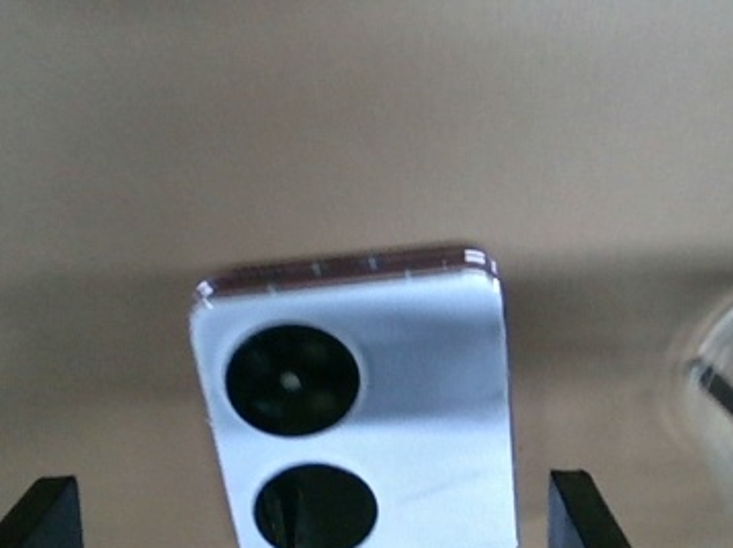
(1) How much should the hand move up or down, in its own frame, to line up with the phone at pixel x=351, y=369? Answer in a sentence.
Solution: For the arm to point straight at the phone at pixel x=351, y=369, its up/down shift in the gripper's own frame is 1.6 cm up.
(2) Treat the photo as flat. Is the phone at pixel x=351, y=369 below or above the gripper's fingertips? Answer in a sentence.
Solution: The phone at pixel x=351, y=369 appears above the gripper's fingertips in the photo.
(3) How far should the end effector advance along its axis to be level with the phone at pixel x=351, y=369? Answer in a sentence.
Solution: The forward distance from the fingertips along the gripper's pointing direction to the phone at pixel x=351, y=369 is 2.8 cm.
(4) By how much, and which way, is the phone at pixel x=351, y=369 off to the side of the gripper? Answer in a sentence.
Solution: For the fingers to line up with the phone at pixel x=351, y=369, the hand should shift 0.7 cm right.
